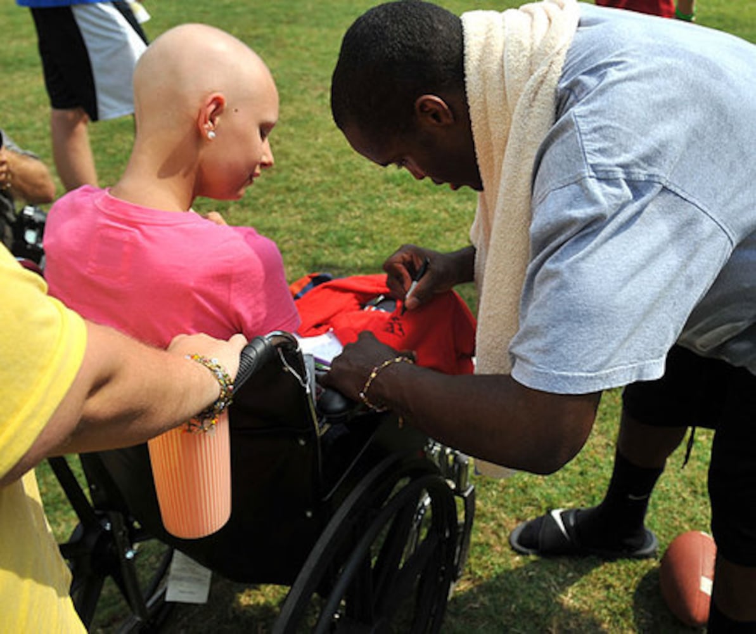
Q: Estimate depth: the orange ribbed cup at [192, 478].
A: Approx. 61.4 inches
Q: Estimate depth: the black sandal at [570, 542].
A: Approx. 92.9 inches
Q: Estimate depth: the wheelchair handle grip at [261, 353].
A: Approx. 61.2 inches
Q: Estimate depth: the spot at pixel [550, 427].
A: Approx. 61.5 inches
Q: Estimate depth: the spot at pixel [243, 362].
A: Approx. 60.1 inches
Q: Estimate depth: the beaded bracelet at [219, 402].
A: Approx. 57.6 inches
